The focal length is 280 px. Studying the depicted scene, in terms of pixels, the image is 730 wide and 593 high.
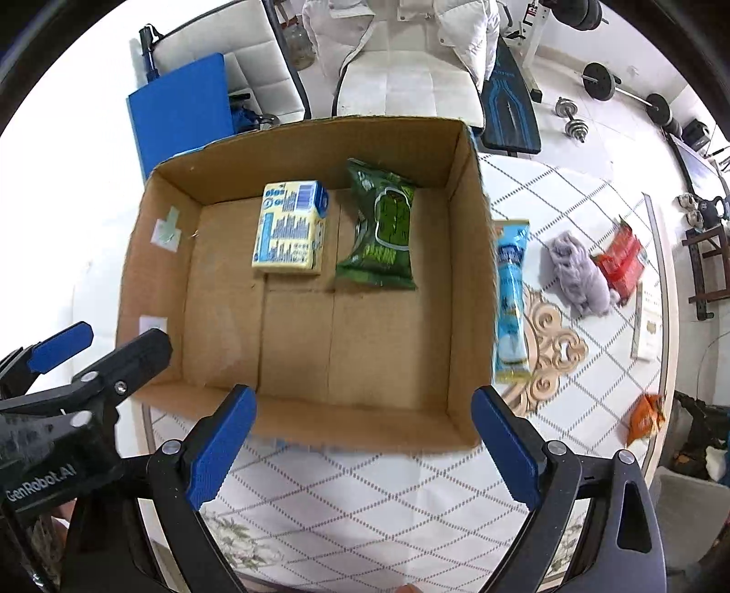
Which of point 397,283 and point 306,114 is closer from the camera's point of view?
point 397,283

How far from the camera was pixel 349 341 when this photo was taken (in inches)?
11.09

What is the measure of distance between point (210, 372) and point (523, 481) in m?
0.331

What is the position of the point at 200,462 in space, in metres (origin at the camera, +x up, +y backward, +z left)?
(-0.046, -0.065, 0.049)

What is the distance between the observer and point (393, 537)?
26.4 centimetres

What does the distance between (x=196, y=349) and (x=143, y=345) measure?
9.72 inches

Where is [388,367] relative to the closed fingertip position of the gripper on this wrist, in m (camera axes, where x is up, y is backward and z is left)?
(-0.021, -0.145, -0.023)

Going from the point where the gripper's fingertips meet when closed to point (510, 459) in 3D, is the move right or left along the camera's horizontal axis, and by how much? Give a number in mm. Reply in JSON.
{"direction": "right", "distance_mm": 49}

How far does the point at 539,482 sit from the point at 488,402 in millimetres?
45

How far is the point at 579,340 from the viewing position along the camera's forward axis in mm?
259

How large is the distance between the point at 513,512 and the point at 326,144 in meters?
0.466

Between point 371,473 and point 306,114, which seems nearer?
point 371,473

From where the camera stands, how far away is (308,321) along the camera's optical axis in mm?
289

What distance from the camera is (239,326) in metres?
0.297

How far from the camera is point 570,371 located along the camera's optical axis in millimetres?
257

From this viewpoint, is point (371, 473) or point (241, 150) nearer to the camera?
point (241, 150)

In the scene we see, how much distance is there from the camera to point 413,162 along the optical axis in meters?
0.243

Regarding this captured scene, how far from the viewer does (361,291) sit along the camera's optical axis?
11.20 inches

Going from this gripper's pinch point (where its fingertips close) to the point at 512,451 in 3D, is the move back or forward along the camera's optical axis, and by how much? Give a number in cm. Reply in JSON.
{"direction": "back", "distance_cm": 5.3}

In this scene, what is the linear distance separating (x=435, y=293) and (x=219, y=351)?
0.252 meters

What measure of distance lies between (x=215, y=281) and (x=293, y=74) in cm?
64.0

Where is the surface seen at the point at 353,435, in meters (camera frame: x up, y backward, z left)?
(-0.092, -0.190, 0.008)

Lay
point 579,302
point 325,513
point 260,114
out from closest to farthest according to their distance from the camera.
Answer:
point 579,302 → point 325,513 → point 260,114

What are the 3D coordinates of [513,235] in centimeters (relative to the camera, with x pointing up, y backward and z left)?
(7.9, -26.0, -15.8)

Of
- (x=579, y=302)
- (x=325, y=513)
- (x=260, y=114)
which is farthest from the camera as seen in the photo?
(x=260, y=114)

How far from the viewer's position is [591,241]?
0.263 m

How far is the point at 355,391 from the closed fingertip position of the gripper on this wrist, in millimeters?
153
